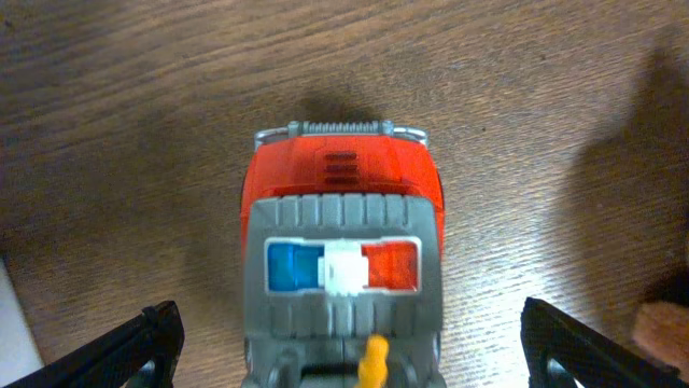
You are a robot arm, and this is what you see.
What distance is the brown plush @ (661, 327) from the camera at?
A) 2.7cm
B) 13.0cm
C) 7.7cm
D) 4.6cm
B

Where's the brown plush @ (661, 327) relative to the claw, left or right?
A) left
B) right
B

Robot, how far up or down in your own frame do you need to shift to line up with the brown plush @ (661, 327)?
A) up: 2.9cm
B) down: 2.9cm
B

